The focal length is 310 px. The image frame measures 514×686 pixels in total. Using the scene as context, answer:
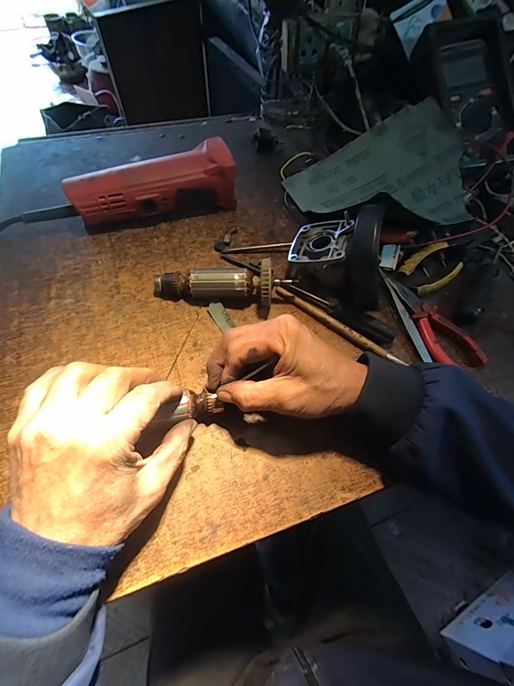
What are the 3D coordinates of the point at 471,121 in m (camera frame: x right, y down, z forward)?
(0.322, -0.331, 0.461)

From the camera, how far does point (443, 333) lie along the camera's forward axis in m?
0.355

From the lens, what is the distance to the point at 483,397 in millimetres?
247

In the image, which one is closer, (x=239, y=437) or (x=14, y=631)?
(x=14, y=631)

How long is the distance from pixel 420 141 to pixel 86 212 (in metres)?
0.461

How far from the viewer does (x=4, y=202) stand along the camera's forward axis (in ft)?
1.342

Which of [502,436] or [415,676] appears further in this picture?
[415,676]

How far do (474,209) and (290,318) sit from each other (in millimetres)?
438

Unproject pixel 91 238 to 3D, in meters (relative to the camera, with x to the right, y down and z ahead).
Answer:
(-0.208, -0.132, 0.387)

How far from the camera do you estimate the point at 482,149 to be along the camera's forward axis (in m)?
0.447

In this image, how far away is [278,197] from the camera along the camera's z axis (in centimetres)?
45.5

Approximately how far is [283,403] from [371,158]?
413mm

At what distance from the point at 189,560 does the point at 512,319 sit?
1.447ft

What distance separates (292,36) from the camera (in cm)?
42.9

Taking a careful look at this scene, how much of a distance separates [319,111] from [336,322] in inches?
17.09

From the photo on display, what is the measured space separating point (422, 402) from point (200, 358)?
20.6cm

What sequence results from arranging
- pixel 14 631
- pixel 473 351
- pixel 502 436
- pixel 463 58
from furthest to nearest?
pixel 463 58 > pixel 473 351 > pixel 502 436 > pixel 14 631

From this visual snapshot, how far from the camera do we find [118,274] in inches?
14.32

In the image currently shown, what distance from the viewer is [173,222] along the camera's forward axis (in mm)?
413

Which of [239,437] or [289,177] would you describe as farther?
[289,177]

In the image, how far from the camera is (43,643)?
15.9 centimetres

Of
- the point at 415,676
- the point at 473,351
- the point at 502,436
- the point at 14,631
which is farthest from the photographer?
the point at 473,351

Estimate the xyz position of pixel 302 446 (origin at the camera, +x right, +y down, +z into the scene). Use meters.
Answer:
(0.042, 0.096, 0.286)
